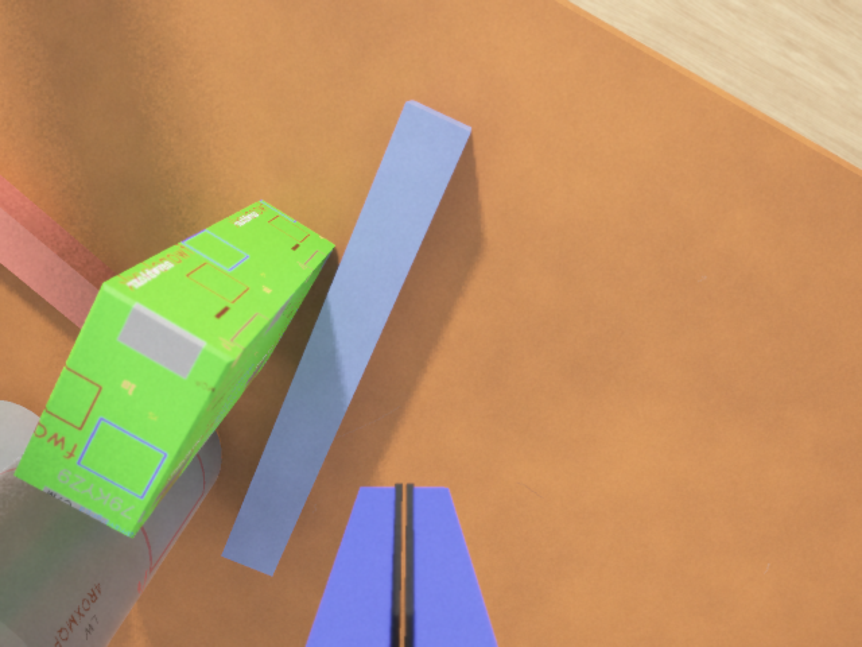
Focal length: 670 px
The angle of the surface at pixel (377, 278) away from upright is 90°.
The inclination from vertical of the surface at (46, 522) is 0°.
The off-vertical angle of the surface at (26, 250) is 90°.
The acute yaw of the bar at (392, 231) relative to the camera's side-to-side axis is 66°.
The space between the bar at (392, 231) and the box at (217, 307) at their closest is 0.5 cm.
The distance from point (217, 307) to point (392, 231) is 6.8 cm.
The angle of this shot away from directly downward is 20°.
